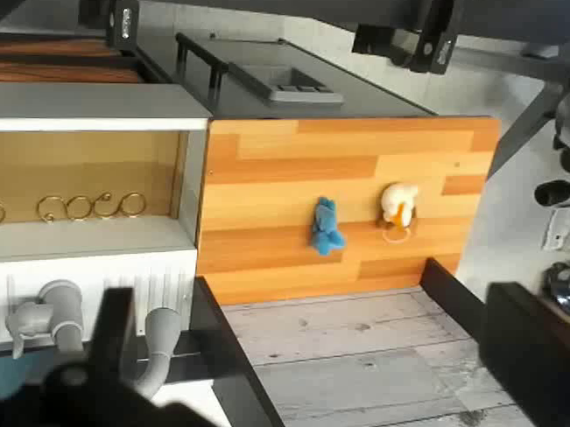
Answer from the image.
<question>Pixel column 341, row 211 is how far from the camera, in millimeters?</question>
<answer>826 millimeters</answer>
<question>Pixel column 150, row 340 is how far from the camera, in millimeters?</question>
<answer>754 millimeters</answer>
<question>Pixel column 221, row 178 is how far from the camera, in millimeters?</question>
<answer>741 millimeters</answer>
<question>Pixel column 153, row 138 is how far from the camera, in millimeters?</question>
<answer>765 millimeters</answer>
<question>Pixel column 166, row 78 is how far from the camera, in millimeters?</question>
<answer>919 millimeters</answer>
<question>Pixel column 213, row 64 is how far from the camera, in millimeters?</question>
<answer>933 millimeters</answer>
